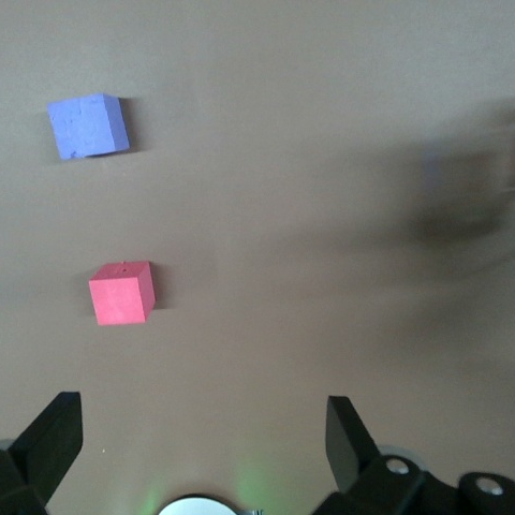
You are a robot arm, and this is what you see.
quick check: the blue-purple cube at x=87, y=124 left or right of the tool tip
left

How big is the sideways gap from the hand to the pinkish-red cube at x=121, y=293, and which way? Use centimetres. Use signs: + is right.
-12.0

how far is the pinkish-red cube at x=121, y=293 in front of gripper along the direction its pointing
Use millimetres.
332

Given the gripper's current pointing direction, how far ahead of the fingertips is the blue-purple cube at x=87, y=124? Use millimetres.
288

